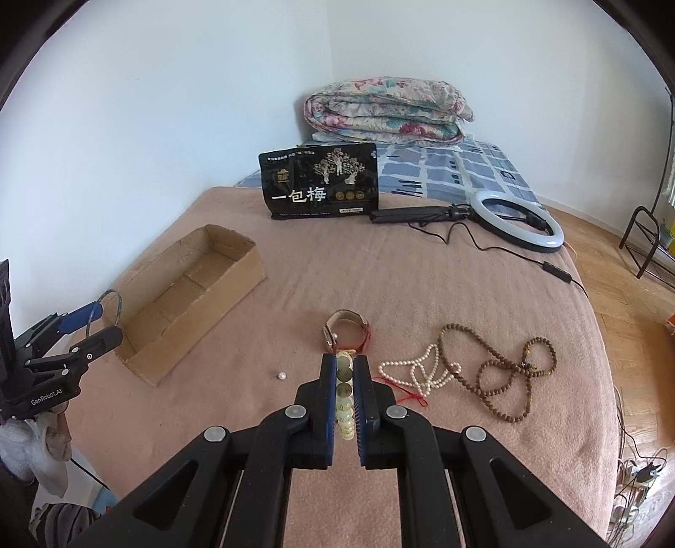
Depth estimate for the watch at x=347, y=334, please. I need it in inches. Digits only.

12.6

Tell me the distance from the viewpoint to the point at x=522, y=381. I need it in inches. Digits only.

9.6

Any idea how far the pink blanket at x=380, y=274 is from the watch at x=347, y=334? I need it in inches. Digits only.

4.7

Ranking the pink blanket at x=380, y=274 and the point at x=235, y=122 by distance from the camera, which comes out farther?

point at x=235, y=122

